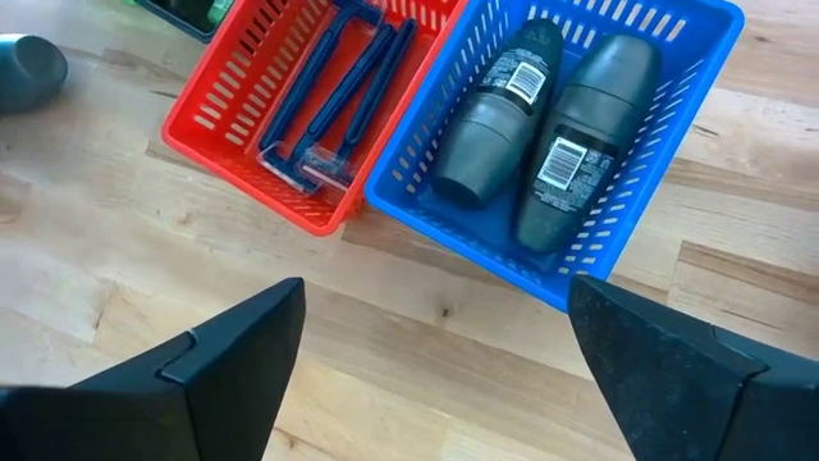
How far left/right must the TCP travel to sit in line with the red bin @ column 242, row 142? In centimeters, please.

11.6 centimeters left

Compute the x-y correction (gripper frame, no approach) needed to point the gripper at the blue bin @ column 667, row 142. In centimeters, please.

9.9 centimeters right, then 2.9 centimeters up

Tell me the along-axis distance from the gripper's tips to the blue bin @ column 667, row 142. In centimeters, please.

8.2 centimeters

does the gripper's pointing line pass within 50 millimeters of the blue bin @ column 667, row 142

no

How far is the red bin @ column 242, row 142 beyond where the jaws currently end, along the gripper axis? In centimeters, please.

16.9 centimeters

